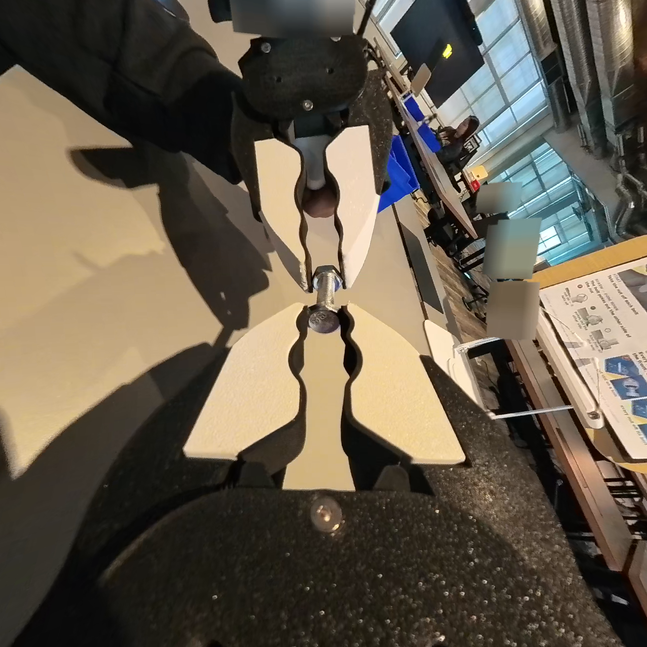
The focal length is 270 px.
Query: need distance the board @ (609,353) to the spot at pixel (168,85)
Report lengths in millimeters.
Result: 645 mm
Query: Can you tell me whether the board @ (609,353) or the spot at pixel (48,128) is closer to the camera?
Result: the spot at pixel (48,128)
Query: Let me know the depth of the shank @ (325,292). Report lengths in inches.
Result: 5.7 in
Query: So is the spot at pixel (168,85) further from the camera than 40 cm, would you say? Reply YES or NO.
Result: NO
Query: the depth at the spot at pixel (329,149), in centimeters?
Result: 15.7 cm
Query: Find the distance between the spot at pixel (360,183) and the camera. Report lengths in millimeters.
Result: 156 mm
